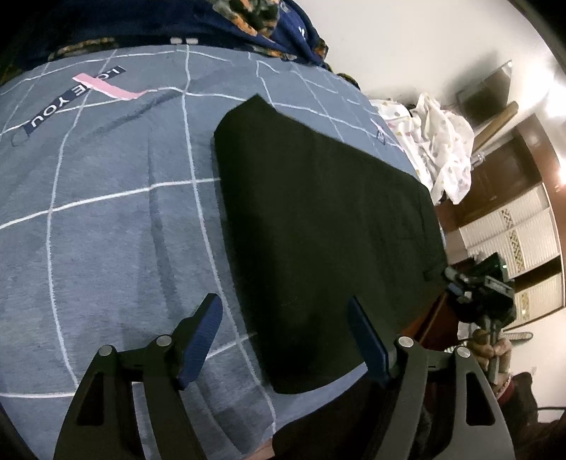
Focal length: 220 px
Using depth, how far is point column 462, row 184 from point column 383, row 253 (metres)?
1.025 m
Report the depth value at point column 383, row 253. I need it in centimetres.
19.6 cm
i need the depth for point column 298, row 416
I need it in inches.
5.2 in
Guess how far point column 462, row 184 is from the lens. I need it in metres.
0.784 m
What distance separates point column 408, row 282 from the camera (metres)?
0.209 m
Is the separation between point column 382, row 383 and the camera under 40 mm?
no
